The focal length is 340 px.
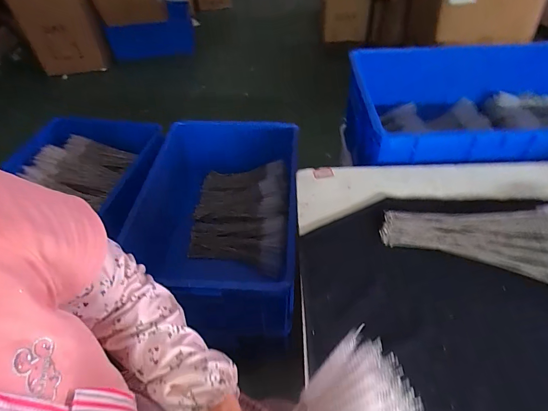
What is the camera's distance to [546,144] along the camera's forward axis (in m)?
0.629

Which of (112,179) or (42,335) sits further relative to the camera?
(112,179)

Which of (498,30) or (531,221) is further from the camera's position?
(498,30)

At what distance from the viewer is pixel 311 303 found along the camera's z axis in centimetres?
47.5

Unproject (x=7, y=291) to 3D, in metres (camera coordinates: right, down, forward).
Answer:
(-0.159, 0.052, 0.205)

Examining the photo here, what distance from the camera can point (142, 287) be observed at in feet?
1.217

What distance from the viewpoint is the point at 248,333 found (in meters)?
0.827

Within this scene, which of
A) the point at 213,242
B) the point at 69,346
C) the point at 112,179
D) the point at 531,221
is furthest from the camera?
the point at 112,179

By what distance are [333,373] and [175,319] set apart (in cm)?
20.0

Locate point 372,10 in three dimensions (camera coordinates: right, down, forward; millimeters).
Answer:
(588, -1154, 2019)

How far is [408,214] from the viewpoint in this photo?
1.771ft

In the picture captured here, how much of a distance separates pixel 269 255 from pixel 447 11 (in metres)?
1.228

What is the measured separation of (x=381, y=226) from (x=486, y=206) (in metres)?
0.177

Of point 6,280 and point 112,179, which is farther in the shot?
point 112,179

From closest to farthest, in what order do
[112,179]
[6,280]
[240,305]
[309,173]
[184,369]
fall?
[6,280]
[184,369]
[309,173]
[240,305]
[112,179]

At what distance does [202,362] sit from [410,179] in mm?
461

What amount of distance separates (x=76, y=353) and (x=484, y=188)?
0.622 metres

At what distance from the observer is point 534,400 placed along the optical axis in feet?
1.227

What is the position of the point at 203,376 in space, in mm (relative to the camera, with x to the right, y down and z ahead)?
(-68, 166, 328)

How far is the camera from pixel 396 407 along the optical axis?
0.202m

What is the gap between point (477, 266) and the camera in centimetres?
47.9

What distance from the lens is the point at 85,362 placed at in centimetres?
24.8

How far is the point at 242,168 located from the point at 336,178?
1.988ft
